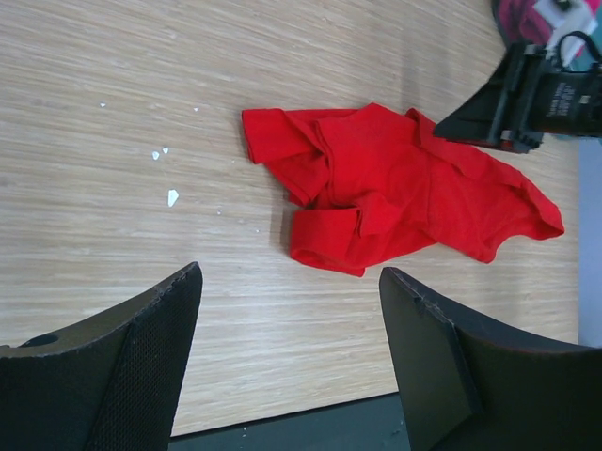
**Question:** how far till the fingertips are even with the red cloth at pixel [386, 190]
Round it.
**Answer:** around 0.24 meters

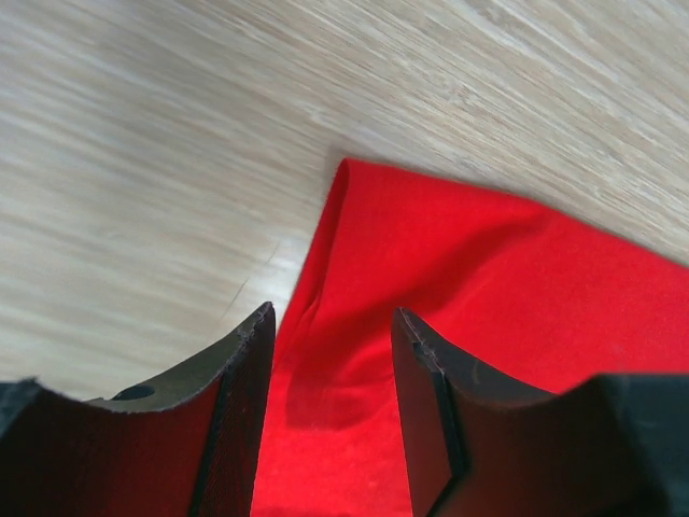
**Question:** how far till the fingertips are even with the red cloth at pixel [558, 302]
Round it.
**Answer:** around 0.05 meters

